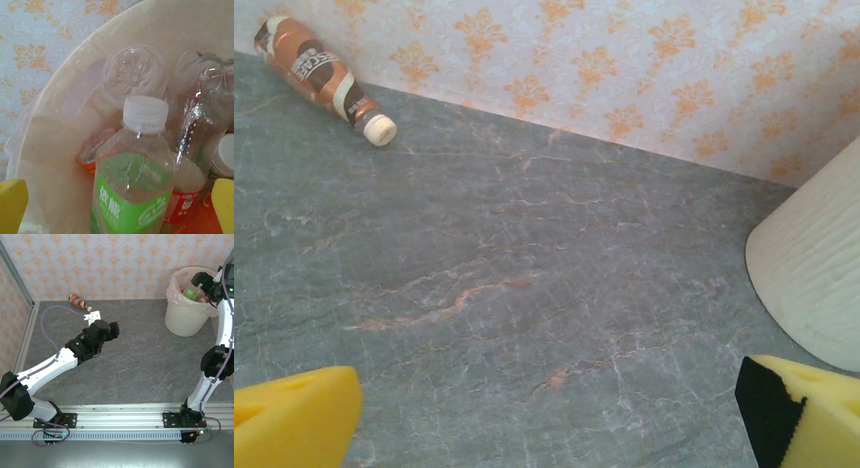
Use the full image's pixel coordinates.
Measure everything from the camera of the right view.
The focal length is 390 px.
Question: Tell me if the brown bottle at pixel (321, 76) would slide into a 3 cm opening without touching the sides. Reply YES or NO.
Answer: NO

Question: What distance separates the brown bottle at pixel (321, 76) from the camera? No need to be exact.
Answer: 39 cm

Question: From where this photo was taken, how far away is the table at pixel (527, 293)? No need to be exact.
Answer: 38 cm

